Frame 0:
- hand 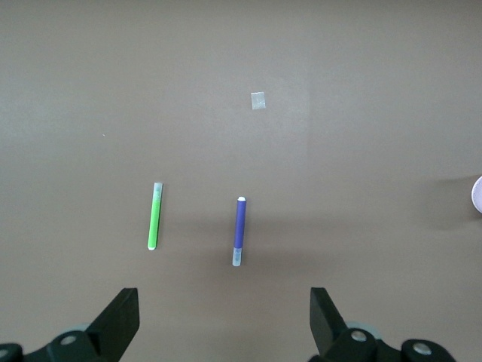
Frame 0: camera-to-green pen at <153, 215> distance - 22.0 inches
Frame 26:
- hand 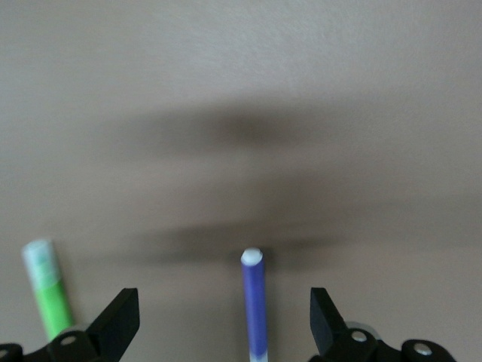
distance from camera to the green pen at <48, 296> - 8.9 inches
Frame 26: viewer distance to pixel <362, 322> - 9.0 inches
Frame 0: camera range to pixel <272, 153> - 21.0 inches
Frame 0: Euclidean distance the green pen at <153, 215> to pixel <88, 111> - 9.2 inches
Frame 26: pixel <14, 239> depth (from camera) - 8.6 inches
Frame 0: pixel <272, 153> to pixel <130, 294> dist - 16.6 inches
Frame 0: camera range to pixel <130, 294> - 5.6 inches
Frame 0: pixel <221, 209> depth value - 21.8 inches
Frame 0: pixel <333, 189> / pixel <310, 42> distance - 10.4 inches
